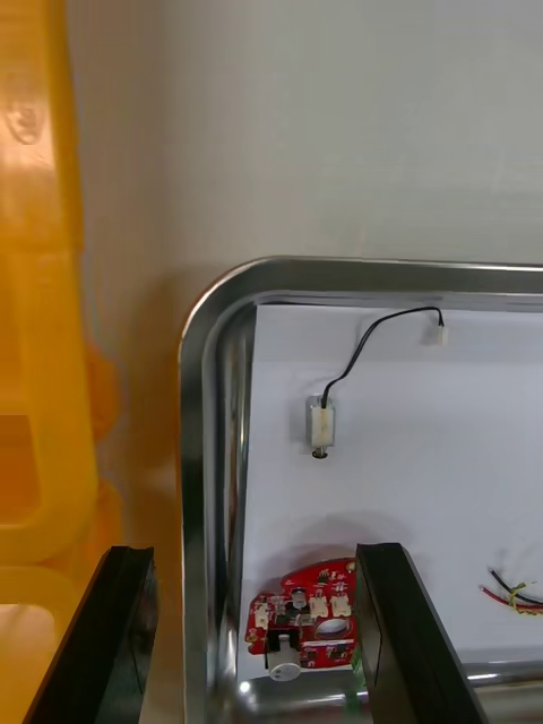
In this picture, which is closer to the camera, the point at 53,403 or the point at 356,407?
the point at 53,403

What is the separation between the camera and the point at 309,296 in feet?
0.548

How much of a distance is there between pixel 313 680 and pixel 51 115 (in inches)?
11.32

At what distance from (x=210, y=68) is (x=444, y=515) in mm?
227

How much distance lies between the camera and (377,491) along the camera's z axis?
21.7cm

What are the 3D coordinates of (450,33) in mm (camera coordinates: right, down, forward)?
(72, -120, 165)

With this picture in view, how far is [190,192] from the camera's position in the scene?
0.171 metres

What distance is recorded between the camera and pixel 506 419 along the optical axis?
213mm

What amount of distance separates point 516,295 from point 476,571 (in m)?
0.160

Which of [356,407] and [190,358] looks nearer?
[190,358]

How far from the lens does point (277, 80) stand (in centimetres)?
16.4

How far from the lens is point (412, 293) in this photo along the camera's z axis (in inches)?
6.36

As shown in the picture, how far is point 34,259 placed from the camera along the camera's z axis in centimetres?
10.9

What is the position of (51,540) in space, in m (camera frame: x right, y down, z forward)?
(-0.062, 0.056, 0.131)

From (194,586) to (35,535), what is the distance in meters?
0.082

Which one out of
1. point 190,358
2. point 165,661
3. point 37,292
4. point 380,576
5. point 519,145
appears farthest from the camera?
point 165,661

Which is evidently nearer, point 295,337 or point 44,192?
point 44,192

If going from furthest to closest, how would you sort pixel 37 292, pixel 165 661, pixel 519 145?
pixel 165 661
pixel 519 145
pixel 37 292

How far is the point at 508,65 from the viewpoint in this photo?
0.171 metres

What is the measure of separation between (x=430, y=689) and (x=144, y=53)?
0.193 m

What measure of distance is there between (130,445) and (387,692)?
0.147m

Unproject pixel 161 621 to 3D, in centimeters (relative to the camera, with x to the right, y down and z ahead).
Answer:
(-5.1, 13.9, 22.7)

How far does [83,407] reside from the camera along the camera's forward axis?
0.396ft
